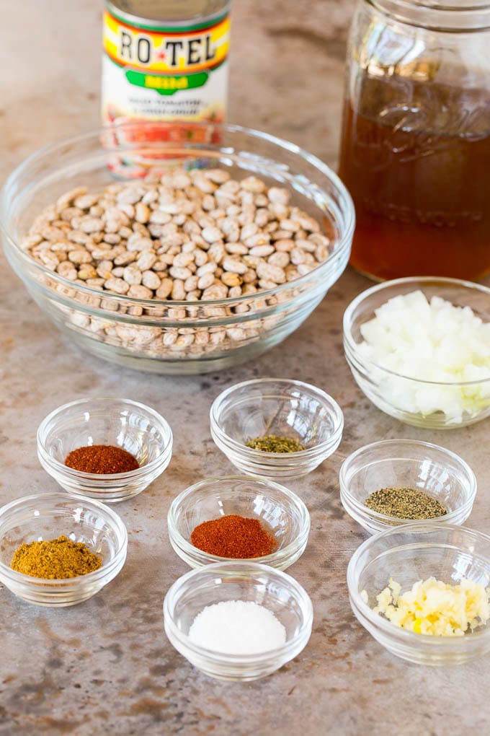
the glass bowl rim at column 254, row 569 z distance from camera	63.8cm.
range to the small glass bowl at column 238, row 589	63.8cm.
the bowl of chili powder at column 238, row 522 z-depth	66.8cm.
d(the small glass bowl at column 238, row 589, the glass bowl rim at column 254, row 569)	1.1cm.
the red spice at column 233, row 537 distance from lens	65.9cm.
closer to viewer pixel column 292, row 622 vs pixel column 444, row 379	Pixel column 292, row 622.
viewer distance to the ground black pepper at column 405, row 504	69.0cm.
